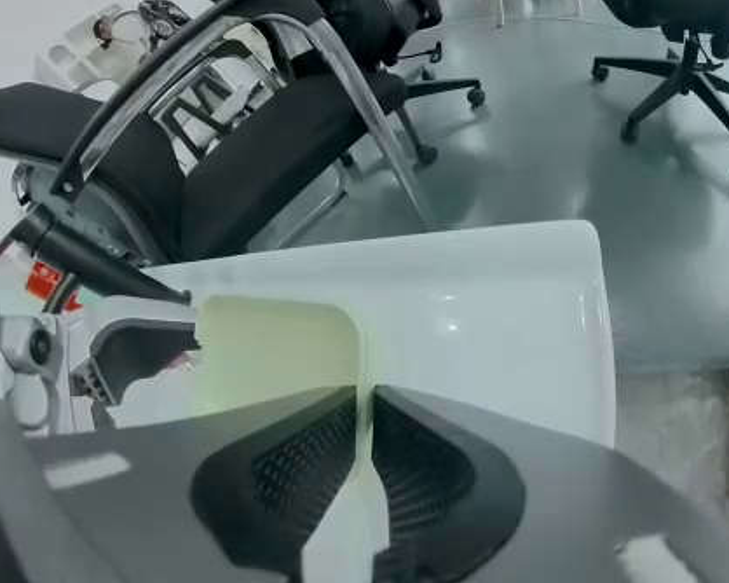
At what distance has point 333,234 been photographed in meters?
0.892

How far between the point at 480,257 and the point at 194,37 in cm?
31.6

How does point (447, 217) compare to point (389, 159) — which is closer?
point (389, 159)

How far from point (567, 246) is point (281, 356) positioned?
5.89 inches

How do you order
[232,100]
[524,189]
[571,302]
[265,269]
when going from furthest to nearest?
[232,100]
[524,189]
[265,269]
[571,302]

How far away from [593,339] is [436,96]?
1209 millimetres

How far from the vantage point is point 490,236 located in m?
0.119

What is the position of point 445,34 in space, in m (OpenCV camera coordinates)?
(0.519, -1.614, 1.160)

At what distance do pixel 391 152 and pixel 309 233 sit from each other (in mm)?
632

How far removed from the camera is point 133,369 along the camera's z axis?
0.490ft

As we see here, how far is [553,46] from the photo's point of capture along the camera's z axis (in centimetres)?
72.4

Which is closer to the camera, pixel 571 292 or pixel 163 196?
pixel 571 292

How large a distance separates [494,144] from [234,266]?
84.8 cm

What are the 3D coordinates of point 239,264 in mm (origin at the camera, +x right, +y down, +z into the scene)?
(-107, -22, 214)

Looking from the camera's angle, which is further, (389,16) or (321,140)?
(389,16)

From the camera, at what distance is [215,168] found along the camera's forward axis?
481 millimetres

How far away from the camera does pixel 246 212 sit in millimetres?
333

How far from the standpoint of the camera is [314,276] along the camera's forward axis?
17.3cm

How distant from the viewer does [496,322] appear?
0.374 feet

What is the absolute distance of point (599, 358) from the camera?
3.46 inches

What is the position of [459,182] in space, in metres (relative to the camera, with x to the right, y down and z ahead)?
(0.287, -0.323, 0.717)

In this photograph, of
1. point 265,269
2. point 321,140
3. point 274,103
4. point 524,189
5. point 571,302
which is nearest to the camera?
point 571,302

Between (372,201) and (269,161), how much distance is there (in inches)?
21.32
